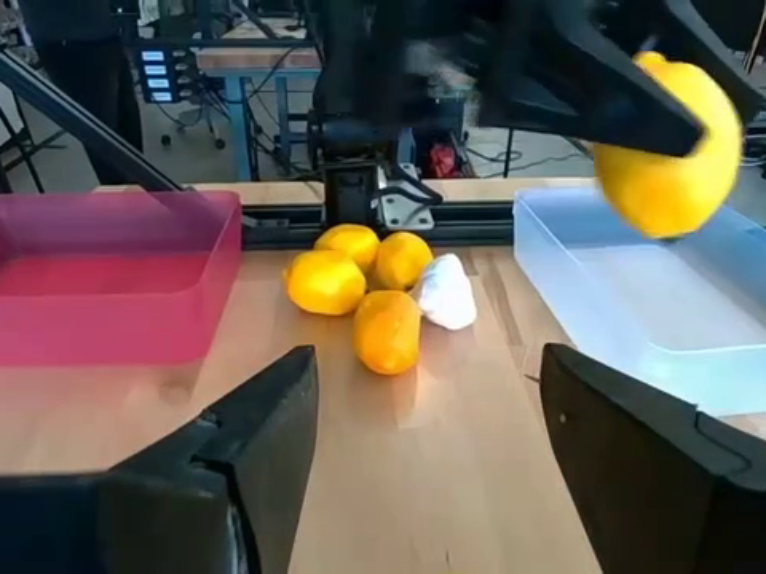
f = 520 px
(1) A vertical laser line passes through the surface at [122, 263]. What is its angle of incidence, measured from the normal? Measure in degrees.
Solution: about 3 degrees
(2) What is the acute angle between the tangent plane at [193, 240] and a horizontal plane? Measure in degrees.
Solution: about 85 degrees
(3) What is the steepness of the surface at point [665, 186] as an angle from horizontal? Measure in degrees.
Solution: about 88 degrees
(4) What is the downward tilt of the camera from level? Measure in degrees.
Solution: about 33 degrees
